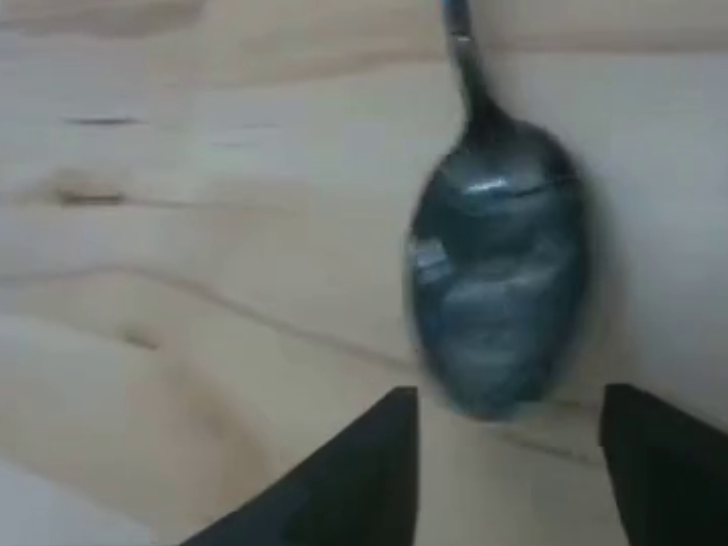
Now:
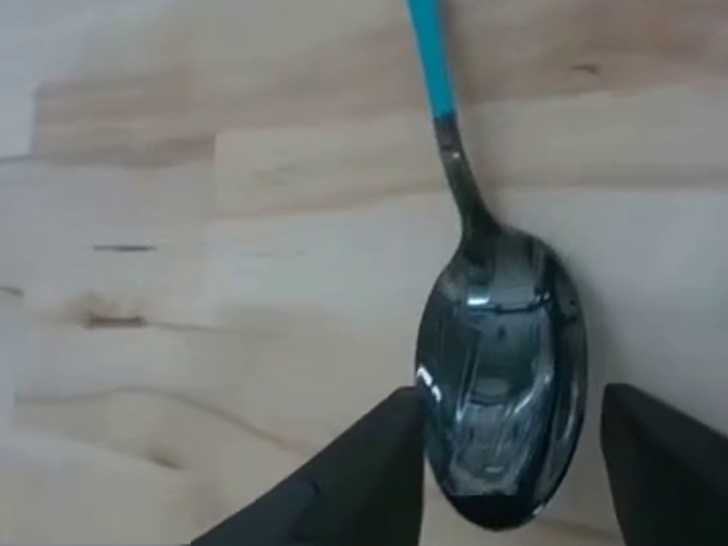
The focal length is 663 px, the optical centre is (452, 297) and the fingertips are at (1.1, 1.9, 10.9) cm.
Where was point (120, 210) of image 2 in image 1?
[97, 81]
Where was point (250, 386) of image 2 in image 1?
[233, 263]
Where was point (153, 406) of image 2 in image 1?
[128, 286]
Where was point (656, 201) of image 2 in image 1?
[667, 71]
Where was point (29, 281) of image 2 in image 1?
out of view
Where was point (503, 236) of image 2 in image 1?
[508, 127]
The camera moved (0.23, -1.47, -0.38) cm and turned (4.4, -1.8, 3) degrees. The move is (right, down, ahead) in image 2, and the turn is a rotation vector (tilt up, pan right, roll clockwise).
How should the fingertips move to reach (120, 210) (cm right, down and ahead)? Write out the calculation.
Same point in image 1: (97, 81)
Lens distortion: small
Corrected for the turn = (97, 81) rotated by (-4.4, 1.8, -3) degrees = (121, 156)
Shift in y = 156 - 210 = -54 px
Pixels from centre = 156 - 297 = -141 px
Depth = (focal length · move down - pixels from centre · move ahead) / shift = (663 · (-1.47) - (-141) · (-0.38)) / (-54) = (-974.61 - 53.58) / (-54) = -1028.19 / (-54) = 19.0 cm
Right of the camera = (x - centre x) · depth / focal length = (120 - 452) · 19.0 / 663 = -9.5 cm
Down from the camera = (y - centre y) · depth / focal length = (210 - 297) · 19.0 / 663 = -2.5 cm
From the fingertips = (right, down, depth) - fingertips = (-9.5, -2.5, 19.0) - (1.1, 1.9, 10.9) = (-10.6, -4.4, 8.1) cm
If I closed now, would that point be between the fingertips? no
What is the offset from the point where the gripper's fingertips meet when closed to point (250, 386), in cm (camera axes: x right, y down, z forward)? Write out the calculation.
Same point in image 1: (233, 263)
Lens distortion: small
Corrected for the turn = (233, 263) rotated by (-4.4, 1.8, -3) degrees = (256, 325)
Shift in y = 325 - 386 = -61 px
Pixels from centre = 325 - 297 = 28 px
Depth = (focal length · move down - pixels from centre · move ahead) / shift = (663 · (-1.47) - 28 · (-0.38)) / (-61) = (-974.61 - (-10.64)) / (-61) = -963.97 / (-61) = 15.8 cm
Right of the camera = (x - centre x) · depth / focal length = (250 - 452) · 15.8 / 663 = -4.8 cm
Down from the camera = (y - centre y) · depth / focal length = (386 - 297) · 15.8 / 663 = 2.1 cm
From the fingertips = (right, down, depth) - fingertips = (-4.8, 2.1, 15.8) - (1.1, 1.9, 10.9) = (-5.9, 0.2, 4.9) cm
If I closed now, would that point be between the fingertips? no
